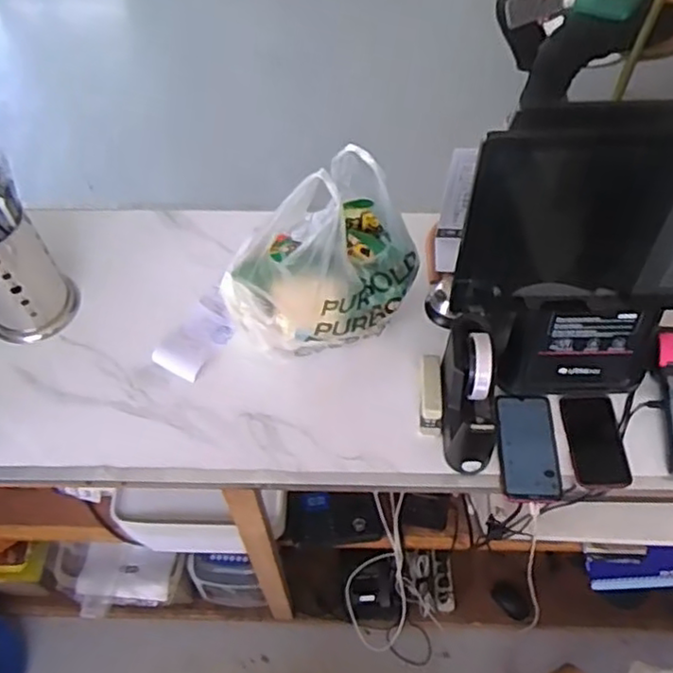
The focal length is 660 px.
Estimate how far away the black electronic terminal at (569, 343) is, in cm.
87.5
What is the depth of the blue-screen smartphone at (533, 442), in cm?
89.1
